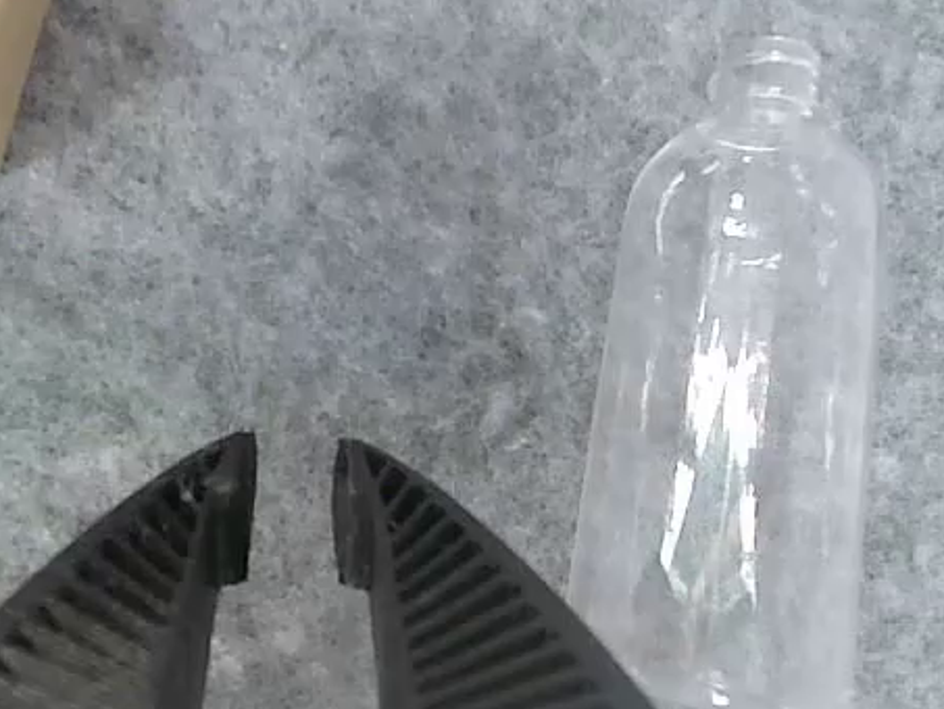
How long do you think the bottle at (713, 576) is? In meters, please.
Judging from the image, the bottle at (713, 576) is about 0.132 meters long.
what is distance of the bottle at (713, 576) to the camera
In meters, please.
The camera sees the bottle at (713, 576) at a depth of 0.170 meters.
